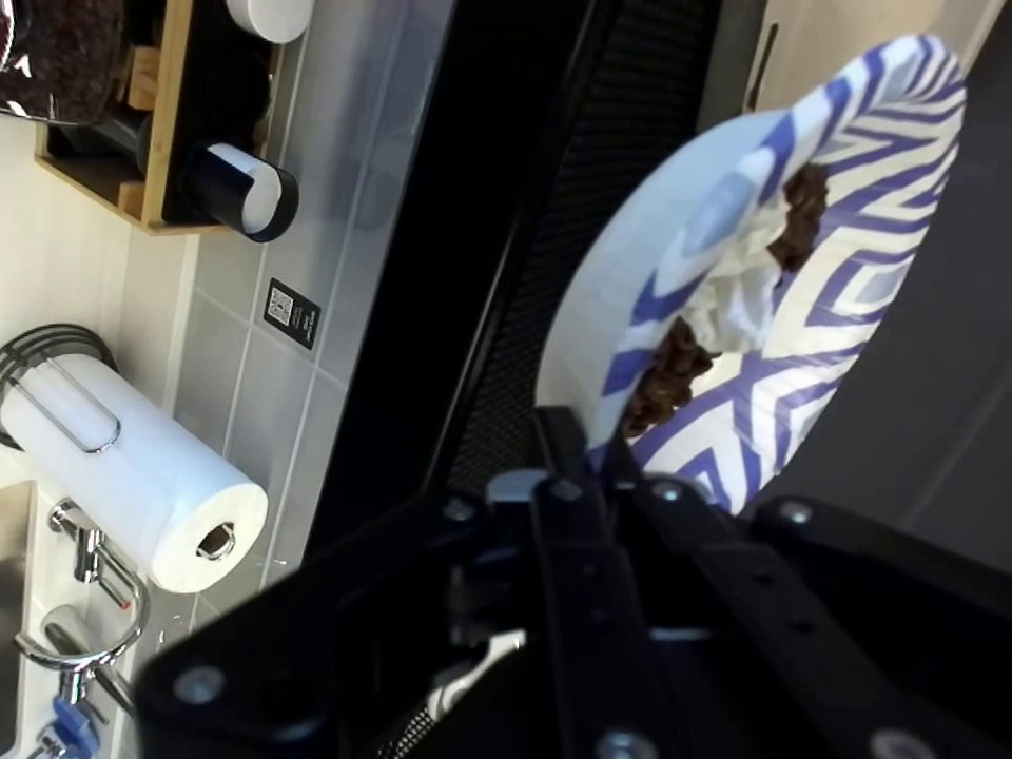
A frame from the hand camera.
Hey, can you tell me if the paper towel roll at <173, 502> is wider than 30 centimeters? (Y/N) N
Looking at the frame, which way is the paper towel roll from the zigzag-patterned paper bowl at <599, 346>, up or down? down
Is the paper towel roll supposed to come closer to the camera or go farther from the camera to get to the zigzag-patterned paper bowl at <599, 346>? closer
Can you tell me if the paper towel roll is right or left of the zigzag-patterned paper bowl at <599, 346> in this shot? left
